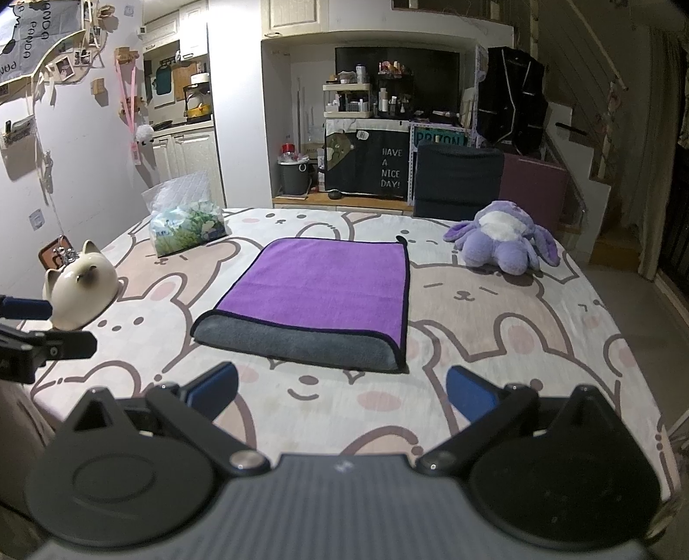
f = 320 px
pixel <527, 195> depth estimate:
1727 millimeters.
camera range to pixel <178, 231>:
633 millimeters.
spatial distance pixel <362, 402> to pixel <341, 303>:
183 millimeters.
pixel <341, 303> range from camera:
496 millimeters.
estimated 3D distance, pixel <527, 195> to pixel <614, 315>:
978 millimeters.
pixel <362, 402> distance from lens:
346 millimeters.
